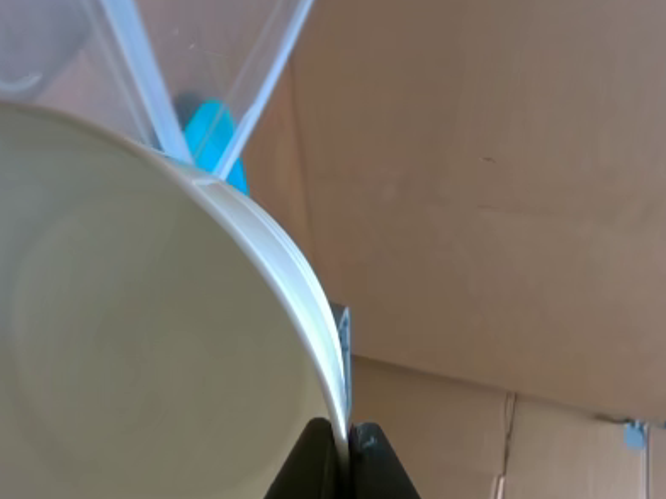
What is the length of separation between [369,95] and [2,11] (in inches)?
17.53

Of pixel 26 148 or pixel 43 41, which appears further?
pixel 43 41

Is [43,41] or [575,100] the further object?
[575,100]

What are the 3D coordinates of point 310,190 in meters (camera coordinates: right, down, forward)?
(-0.033, -0.087, 0.819)

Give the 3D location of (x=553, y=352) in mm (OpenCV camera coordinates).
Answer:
(418, 195, 1038)

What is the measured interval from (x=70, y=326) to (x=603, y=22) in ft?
1.678

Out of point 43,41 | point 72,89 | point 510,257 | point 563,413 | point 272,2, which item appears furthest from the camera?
point 563,413

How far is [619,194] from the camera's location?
64.7 cm

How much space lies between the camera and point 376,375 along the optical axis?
129.9 centimetres

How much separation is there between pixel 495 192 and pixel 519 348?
1.541 feet

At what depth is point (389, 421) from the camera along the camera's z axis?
1247 millimetres

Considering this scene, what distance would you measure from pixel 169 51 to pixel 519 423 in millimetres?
1142

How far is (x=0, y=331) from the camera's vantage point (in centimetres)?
13.2

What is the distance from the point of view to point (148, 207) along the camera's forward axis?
0.391 ft

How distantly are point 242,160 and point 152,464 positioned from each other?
0.416 meters

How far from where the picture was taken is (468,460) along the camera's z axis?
3.941 feet

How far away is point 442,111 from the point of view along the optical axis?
0.620 meters

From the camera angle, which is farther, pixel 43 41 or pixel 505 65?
pixel 505 65

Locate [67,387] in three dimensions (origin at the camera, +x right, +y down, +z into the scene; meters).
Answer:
(-0.066, 0.034, 0.137)

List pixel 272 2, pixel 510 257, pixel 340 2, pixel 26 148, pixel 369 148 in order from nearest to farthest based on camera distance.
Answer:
pixel 26 148 < pixel 272 2 < pixel 340 2 < pixel 369 148 < pixel 510 257

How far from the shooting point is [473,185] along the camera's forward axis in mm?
710

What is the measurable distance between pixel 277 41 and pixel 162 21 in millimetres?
104

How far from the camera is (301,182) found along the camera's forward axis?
75.8 centimetres
